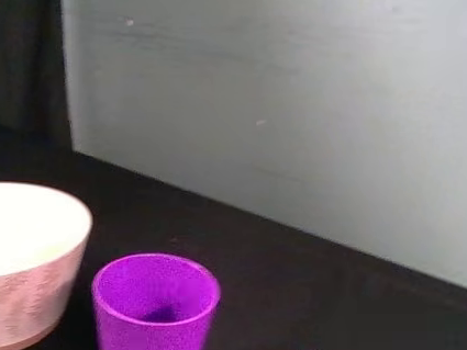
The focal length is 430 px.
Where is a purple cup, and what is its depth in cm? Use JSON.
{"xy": [155, 301], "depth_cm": 27.1}
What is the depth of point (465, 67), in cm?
60.5
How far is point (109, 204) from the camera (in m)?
0.506
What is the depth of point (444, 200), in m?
0.672
